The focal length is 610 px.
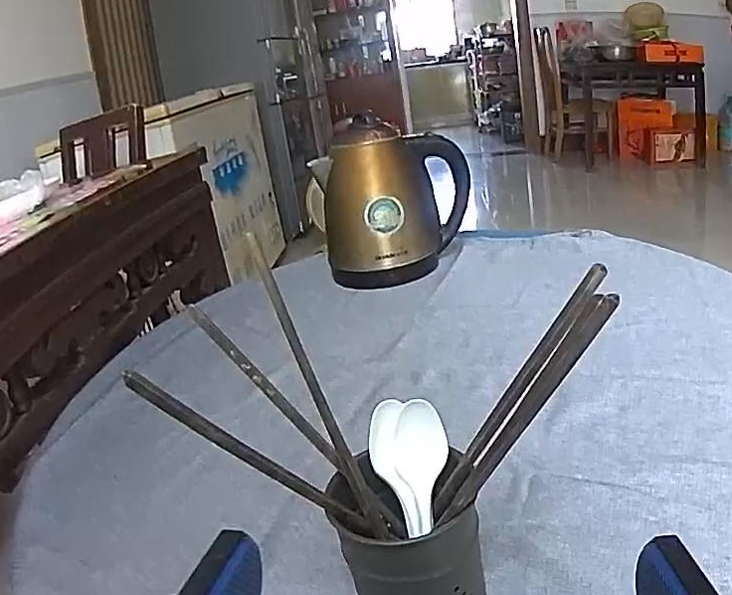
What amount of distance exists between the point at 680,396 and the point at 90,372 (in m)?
0.710

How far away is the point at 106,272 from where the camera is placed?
2.715 feet

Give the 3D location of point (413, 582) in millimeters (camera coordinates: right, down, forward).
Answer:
(21, 141, 279)

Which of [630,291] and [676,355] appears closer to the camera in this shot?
[676,355]

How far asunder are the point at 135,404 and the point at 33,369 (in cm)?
14.3

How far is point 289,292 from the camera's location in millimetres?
885

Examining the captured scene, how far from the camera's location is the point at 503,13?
4.488 meters

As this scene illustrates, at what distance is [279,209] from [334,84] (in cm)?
205.3

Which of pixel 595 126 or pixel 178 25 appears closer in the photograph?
pixel 178 25

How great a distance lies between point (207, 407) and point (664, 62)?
4.061m

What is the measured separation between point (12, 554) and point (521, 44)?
189.13 inches

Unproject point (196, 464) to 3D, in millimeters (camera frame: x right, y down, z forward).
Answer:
(-157, 147, 528)

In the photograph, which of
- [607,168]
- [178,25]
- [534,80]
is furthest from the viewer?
[534,80]

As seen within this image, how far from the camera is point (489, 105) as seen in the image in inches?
190.95

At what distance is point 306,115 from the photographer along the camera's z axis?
11.876ft

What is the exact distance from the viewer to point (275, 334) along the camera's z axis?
755 mm

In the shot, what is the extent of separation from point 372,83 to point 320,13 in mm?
728

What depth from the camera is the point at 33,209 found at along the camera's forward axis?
86.3cm

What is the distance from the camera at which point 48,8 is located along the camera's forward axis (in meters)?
2.092

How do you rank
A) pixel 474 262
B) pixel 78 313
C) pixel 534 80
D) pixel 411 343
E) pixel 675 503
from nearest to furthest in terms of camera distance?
pixel 675 503
pixel 411 343
pixel 78 313
pixel 474 262
pixel 534 80

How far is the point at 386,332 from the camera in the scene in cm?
70.2

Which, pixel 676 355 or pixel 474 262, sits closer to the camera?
pixel 676 355

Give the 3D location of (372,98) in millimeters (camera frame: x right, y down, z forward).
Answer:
(22, -1596, 4714)
